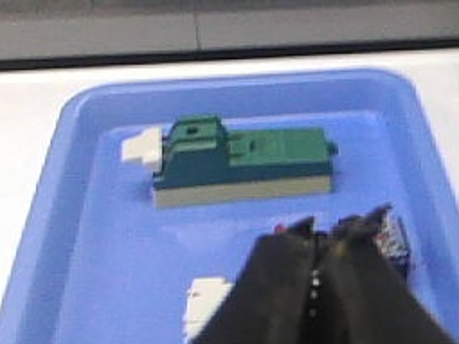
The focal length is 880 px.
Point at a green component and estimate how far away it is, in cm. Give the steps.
Position in the image: (204, 153)
Edges: (162, 153), (335, 153)
Apparent size = 335 − 162 = 173 px
Real size ≈ 11.6 cm
Depth = focal length × real size ÷ apparent size = 880 × 11.6 ÷ 173 = 59.0 cm
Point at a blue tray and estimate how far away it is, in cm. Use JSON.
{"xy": [87, 332], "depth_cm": 49.7}
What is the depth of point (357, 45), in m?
0.768
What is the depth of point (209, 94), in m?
0.670
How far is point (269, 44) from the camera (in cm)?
76.2
